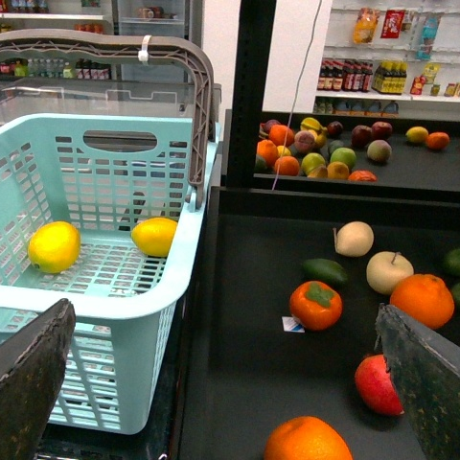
left or right of the jaws: the basket handle located at (29,43)
Left

Are the gripper fingertips closer than 600 millimeters to the lemon located at (54,248)? True or false?
True

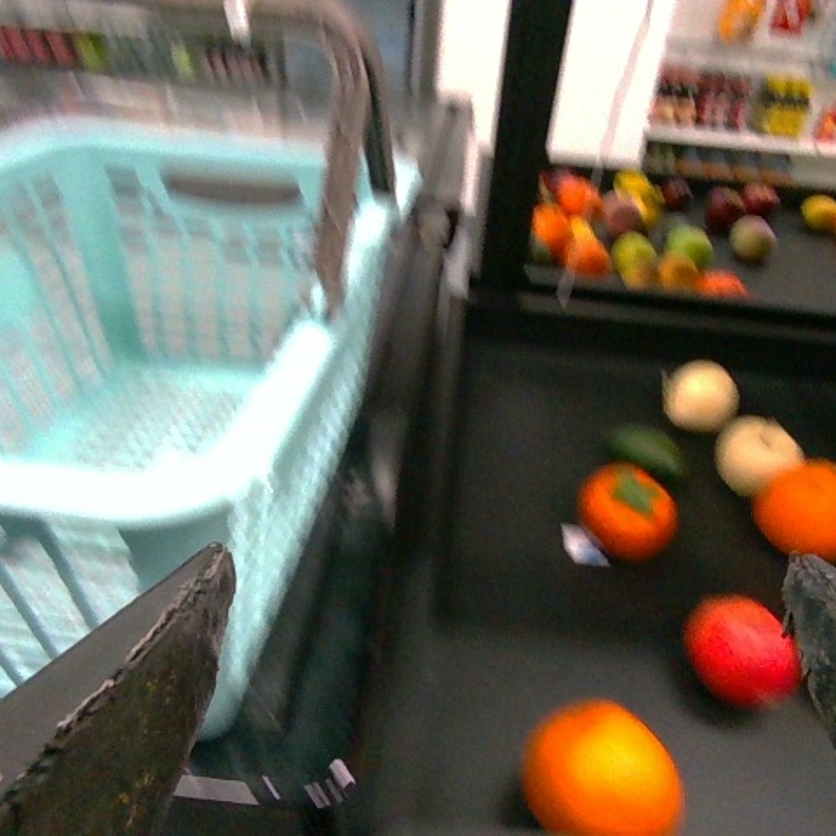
left or right of the jaws: the big orange located at (603,775)
Right

